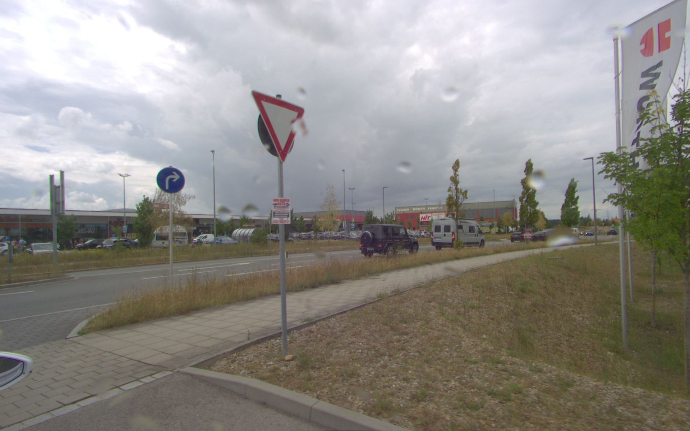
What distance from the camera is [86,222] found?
218 ft

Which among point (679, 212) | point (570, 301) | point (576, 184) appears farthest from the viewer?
point (576, 184)

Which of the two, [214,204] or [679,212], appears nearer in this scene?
[679,212]

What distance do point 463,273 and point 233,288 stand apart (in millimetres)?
6800

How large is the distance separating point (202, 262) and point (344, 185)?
3388cm

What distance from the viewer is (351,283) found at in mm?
9850

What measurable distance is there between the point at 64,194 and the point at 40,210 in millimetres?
52360

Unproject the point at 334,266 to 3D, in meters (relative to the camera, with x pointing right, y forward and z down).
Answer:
(-0.41, 12.59, 1.53)

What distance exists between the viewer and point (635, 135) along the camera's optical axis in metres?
8.47

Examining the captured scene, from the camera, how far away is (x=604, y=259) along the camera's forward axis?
23863mm

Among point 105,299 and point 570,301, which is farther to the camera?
point 570,301

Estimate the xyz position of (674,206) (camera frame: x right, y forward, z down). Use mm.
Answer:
(5361, 5748, -241)

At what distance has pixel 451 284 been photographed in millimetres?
8783

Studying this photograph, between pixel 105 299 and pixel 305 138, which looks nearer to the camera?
pixel 305 138

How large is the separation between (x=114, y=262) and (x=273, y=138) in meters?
19.0

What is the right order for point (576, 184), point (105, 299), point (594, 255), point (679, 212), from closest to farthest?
point (679, 212), point (105, 299), point (594, 255), point (576, 184)

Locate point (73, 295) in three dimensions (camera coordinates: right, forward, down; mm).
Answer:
(-7351, 9542, 1903)

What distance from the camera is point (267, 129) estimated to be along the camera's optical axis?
3.86m

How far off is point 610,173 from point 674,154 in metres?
0.86

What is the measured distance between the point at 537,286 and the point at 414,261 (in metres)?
5.63

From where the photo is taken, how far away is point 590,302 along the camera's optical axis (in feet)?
39.3

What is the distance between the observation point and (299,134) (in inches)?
170

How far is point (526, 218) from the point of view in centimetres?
3020
